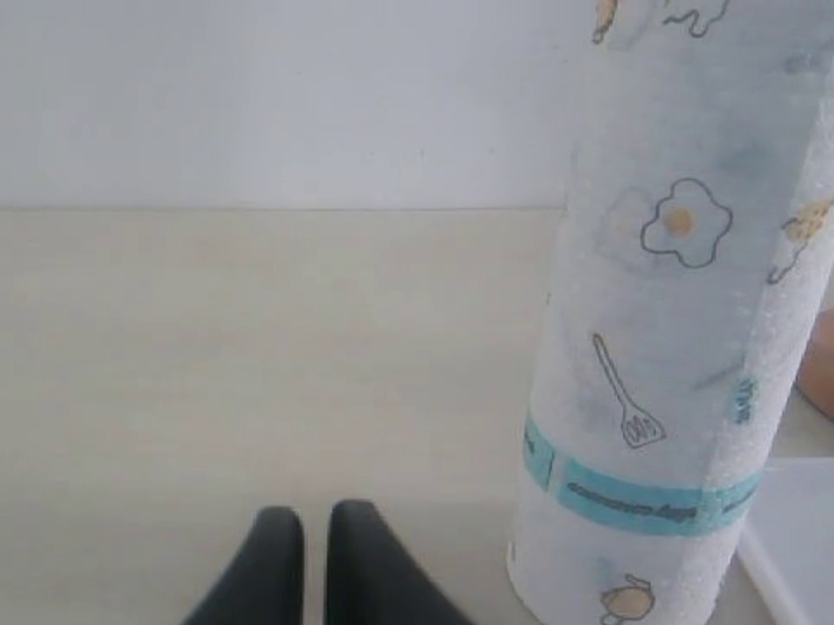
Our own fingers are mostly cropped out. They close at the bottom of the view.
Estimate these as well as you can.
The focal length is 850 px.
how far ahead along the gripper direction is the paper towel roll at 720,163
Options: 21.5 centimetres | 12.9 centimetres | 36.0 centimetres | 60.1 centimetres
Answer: 12.9 centimetres
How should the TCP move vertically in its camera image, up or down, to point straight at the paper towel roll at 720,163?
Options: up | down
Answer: up
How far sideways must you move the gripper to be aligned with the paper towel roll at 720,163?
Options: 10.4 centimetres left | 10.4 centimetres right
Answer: 10.4 centimetres right
